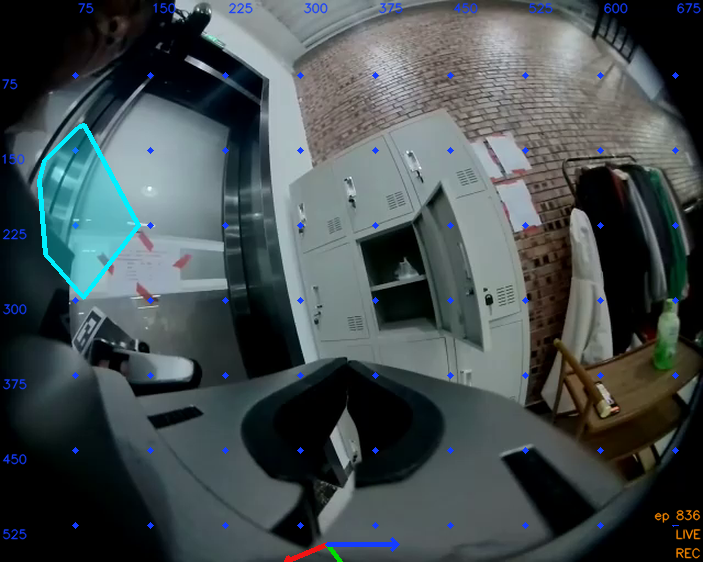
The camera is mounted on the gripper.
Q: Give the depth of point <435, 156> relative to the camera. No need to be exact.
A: 21 inches
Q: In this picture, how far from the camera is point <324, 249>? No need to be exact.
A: 30 inches
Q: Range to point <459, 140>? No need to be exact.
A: 19 inches
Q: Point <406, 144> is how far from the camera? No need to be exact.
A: 23 inches
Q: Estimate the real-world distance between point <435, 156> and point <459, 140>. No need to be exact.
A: 5 inches
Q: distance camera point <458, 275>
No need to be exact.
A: 16 inches
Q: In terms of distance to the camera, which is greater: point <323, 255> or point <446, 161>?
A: Point <323, 255>
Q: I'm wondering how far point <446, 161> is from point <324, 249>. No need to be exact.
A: 25 inches
